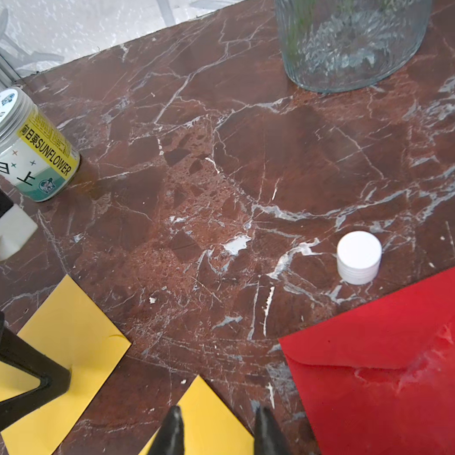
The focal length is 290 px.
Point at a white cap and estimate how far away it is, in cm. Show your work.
Pixel: (357, 248)
Opposite edges: (359, 231), (359, 284)
Size in the image = 284 - 231 = 53 px
Physical size ≈ 3.0 cm
Distance = focal length · physical size / size in the image = 290 · 3.0 / 53 = 16.4 cm
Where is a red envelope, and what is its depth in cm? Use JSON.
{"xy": [447, 424], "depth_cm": 13.6}
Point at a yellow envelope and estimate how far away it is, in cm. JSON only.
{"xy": [69, 330], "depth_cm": 24.5}
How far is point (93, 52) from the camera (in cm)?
55.4
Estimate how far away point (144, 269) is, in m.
0.249
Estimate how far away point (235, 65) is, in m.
0.341
